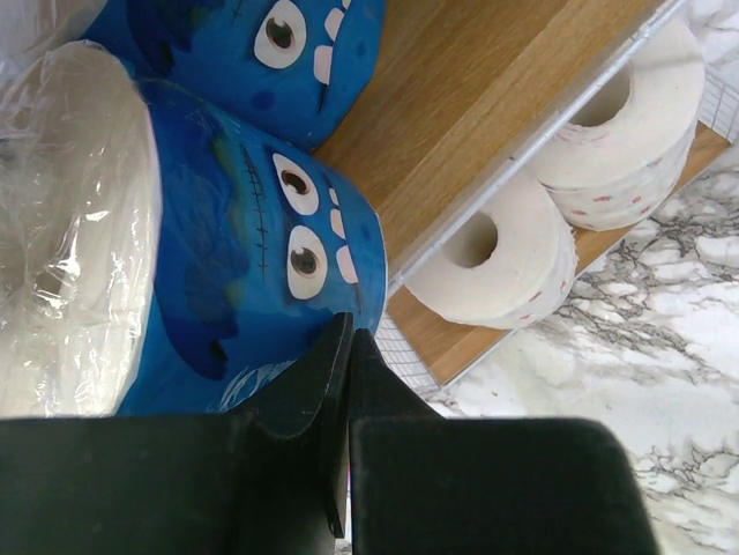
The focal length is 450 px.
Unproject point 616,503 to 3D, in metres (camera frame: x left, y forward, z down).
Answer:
(-0.016, 0.030, 0.015)

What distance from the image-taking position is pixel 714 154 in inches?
13.05

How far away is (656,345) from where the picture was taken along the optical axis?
0.344m

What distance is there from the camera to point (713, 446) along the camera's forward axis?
1.050 ft

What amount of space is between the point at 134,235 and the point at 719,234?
1.275 ft

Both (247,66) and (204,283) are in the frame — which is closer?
(204,283)

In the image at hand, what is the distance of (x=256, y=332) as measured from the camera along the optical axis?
11.9 centimetres

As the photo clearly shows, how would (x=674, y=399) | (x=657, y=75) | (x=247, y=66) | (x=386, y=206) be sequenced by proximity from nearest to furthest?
(x=247, y=66) < (x=386, y=206) < (x=657, y=75) < (x=674, y=399)

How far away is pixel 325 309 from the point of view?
13.7cm

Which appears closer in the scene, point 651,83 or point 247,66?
point 247,66

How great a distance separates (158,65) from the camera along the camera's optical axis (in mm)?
134

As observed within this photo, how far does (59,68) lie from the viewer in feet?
0.376

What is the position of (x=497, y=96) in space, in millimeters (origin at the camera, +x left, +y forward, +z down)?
(-46, 165, -68)

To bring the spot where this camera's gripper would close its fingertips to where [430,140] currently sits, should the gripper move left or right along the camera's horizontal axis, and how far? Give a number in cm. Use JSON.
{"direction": "right", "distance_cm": 2.9}

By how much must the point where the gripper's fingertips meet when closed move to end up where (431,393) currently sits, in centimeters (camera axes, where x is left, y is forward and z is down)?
(-6.2, 27.9, 8.6)

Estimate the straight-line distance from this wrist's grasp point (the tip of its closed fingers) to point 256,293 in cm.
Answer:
4.3

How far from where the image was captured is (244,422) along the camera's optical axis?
1.47 inches

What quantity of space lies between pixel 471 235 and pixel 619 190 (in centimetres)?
9.1

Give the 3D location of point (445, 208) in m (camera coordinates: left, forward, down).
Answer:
(-0.028, 0.172, -0.028)

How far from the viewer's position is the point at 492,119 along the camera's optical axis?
0.165 meters

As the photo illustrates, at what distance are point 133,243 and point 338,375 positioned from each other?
0.174 ft

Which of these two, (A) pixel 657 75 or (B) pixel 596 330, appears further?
(B) pixel 596 330

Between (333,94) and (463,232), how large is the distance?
5.94 inches

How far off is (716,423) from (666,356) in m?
0.054

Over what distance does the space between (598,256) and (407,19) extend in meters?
0.261

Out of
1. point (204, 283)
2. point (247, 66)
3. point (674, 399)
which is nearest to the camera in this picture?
point (204, 283)

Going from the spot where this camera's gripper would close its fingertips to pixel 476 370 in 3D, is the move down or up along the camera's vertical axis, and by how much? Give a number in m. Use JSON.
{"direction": "down", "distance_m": 0.061}
